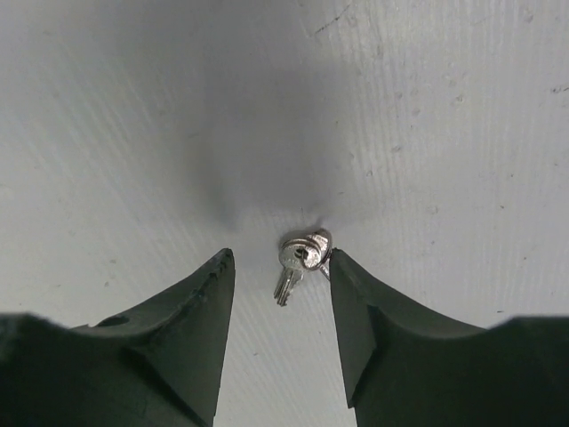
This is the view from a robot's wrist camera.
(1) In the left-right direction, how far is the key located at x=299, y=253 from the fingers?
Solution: right 0.8 centimetres
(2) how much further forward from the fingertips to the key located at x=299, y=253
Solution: 0.9 centimetres
